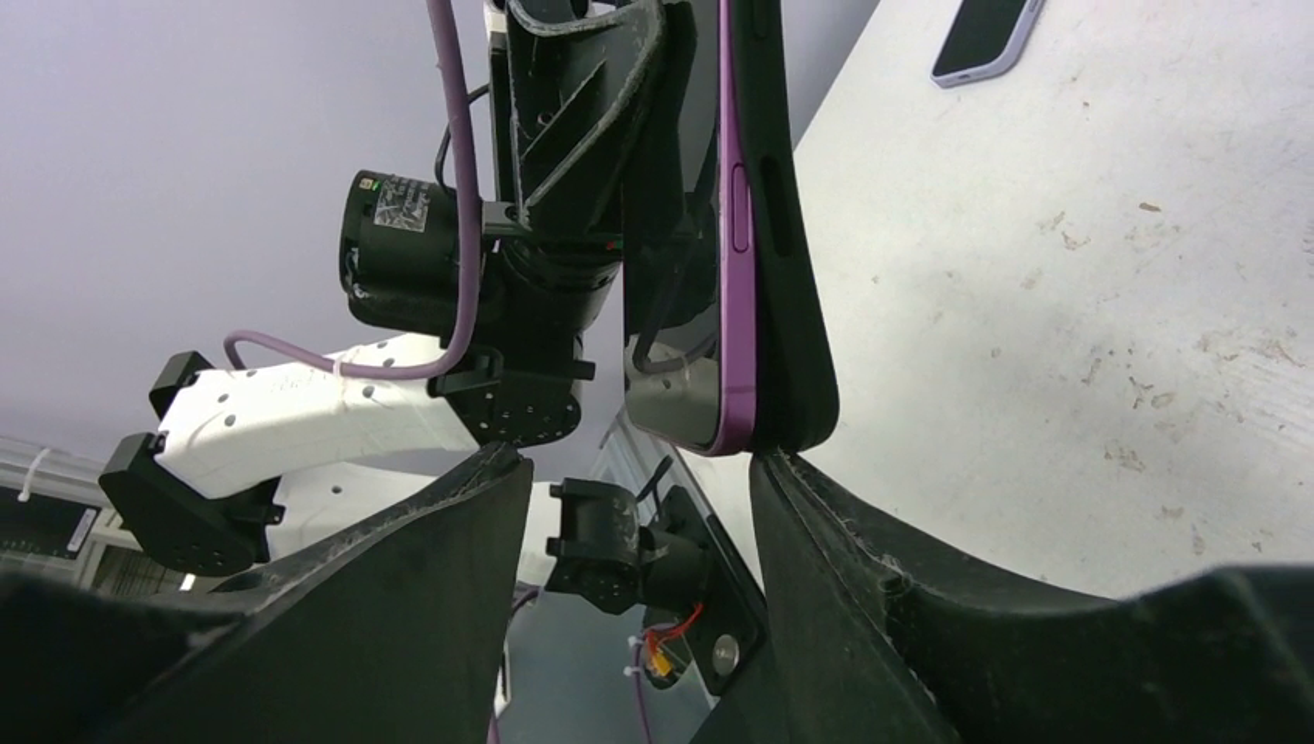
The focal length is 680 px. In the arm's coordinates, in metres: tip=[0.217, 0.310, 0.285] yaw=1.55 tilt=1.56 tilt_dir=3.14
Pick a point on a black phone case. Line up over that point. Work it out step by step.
Black phone case: pixel (795, 368)
Going straight down, the gripper lands at: (1225, 657)
Offset right in the image ≈ 0.037 m, ignoring height (the point only appears left of the landing spot because of the viewpoint)
Offset up in the image ≈ 0.004 m
Image right, in the arm's axes = (cos(yaw), sin(yaw)) = (cos(1.55), sin(1.55)) = (0.021, 1.000)
Image up, in the arm's axes = (-sin(yaw), cos(yaw)) = (-1.000, 0.021)
Move = offset right × image right + offset up × image up = 0.037 × (0.021, 1.000) + 0.004 × (-1.000, 0.021) = (-0.003, 0.037) m
Goal = tip + move = (0.217, 0.310) + (-0.003, 0.037) = (0.214, 0.347) m
Distance to move = √((-0.003)² + 0.037²) = 0.037 m
Lined up to begin with (within 0.02 m)? 0.037 ≥ 0.02, so no
